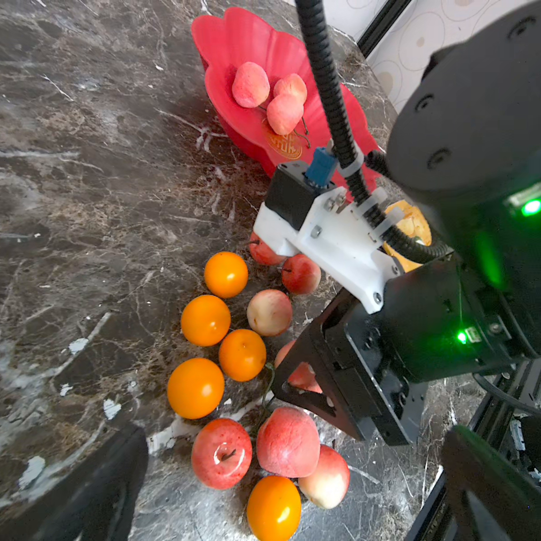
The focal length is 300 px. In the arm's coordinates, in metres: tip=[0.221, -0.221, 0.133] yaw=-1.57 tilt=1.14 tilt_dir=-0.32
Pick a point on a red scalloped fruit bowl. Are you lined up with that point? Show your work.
Red scalloped fruit bowl: pixel (232, 40)
Spot straight below the gripper: (175, 458)
Gap right in the picture ≈ -0.028 m, after correcting for the viewing angle (in raw pixels, the point is right of the landing spot)
Gap up in the picture ≈ 0.380 m
Picture right, in the arm's axes = (cos(yaw), sin(yaw)) = (cos(-1.57), sin(-1.57)) = (0.001, -1.000)
Picture up, in the arm's axes = (-sin(yaw), cos(yaw)) = (1.000, 0.001)
Move = gap right × picture right + gap up × picture up = -0.028 × (0.001, -1.000) + 0.380 × (1.000, 0.001) = (0.380, 0.028) m
Target = tip + move = (0.221, -0.221) + (0.380, 0.028) = (0.601, -0.193) m
Distance to move = √(0.380² + 0.028²) = 0.381 m
Lined up (within 0.02 m)? 0.381 ≥ 0.02, so no
